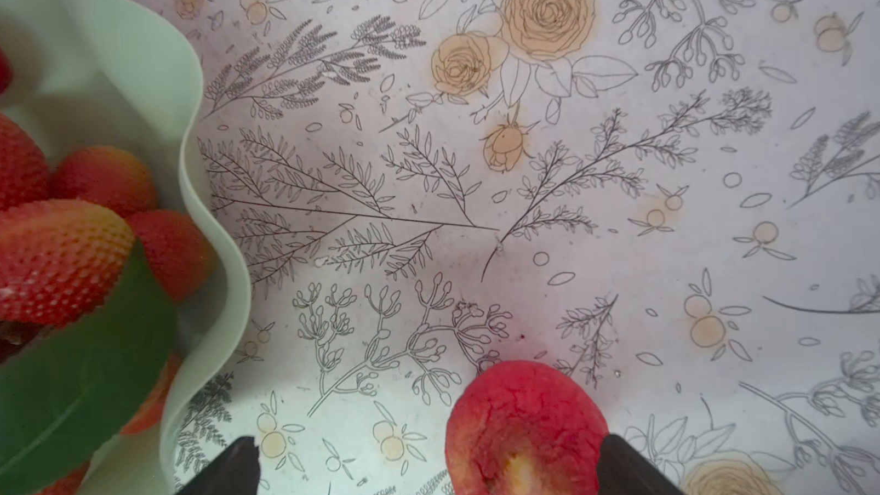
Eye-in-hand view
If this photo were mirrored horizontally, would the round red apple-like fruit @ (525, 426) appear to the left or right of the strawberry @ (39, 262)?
left
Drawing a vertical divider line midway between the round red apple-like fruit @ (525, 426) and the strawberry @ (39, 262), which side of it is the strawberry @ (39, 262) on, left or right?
left
